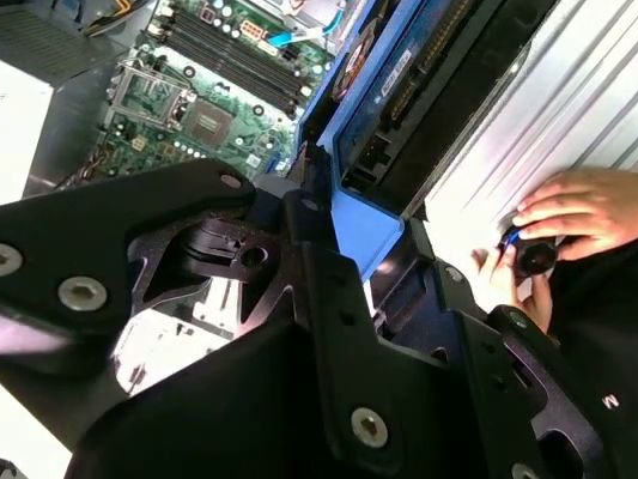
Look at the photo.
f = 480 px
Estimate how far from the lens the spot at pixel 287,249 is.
10 cm

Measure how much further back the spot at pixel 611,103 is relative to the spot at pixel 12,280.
42 cm

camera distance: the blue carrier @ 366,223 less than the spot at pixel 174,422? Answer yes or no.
no

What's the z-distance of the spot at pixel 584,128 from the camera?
50 cm

